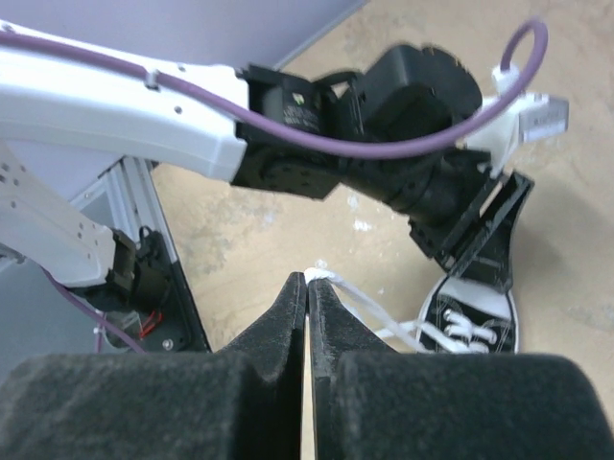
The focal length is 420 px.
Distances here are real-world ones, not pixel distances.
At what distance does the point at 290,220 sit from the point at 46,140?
337mm

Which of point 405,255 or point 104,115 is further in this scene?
point 405,255

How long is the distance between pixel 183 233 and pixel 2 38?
1.392 ft

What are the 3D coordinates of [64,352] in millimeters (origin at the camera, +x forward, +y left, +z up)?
(631, 370, -187)

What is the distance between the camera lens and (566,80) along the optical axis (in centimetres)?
47.2

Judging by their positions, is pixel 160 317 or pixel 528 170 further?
pixel 160 317

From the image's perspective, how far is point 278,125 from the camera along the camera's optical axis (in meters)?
0.26

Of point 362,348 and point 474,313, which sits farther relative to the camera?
point 474,313

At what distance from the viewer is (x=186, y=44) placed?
0.65 meters

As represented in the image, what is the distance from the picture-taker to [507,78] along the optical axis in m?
0.34

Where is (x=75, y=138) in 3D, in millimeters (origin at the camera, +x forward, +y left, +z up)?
(255, 142, 56)

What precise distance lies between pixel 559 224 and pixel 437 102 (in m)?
0.25

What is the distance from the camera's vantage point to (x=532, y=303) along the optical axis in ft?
1.32

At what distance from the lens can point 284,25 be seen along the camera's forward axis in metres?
0.70

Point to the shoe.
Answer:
(473, 326)

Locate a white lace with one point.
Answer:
(379, 313)

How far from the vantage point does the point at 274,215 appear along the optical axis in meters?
0.57

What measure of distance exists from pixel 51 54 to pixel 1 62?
25 mm

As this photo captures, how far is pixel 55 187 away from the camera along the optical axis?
2.439 ft
